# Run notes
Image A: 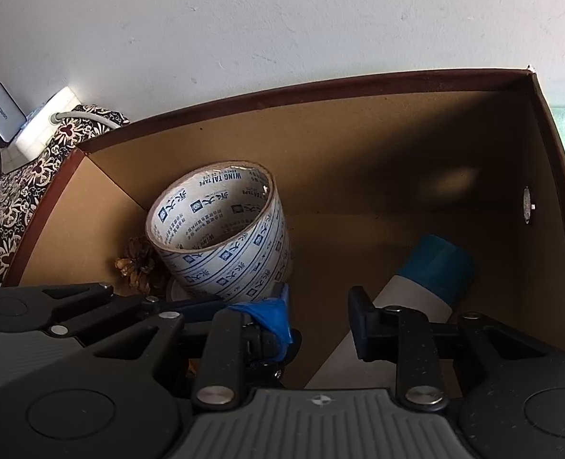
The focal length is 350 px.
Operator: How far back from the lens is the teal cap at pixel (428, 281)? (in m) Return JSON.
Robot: {"estimate_m": 0.177}
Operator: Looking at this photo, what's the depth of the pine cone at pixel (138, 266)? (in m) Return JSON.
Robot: {"estimate_m": 0.256}
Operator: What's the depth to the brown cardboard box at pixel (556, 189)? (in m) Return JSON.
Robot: {"estimate_m": 0.089}
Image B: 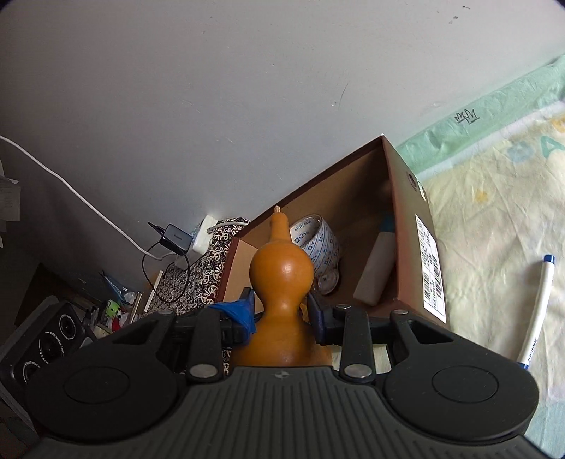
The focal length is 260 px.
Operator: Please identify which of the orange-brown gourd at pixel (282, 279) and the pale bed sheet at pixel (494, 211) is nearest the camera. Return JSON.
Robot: {"estimate": "orange-brown gourd"}
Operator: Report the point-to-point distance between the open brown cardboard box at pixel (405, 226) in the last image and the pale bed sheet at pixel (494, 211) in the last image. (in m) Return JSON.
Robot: {"estimate_m": 0.129}
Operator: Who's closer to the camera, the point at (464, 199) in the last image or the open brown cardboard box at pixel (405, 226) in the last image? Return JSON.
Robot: {"estimate": "open brown cardboard box at pixel (405, 226) in the last image"}
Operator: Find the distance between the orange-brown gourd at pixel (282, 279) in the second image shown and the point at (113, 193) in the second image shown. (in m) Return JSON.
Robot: {"estimate_m": 0.665}
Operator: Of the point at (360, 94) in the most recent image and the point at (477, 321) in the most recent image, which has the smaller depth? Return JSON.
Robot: {"estimate": "point at (477, 321) in the most recent image"}
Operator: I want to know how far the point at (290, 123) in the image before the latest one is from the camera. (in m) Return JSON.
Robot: {"estimate_m": 0.191}
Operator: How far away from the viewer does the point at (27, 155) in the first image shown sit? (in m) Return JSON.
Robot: {"estimate_m": 0.305}
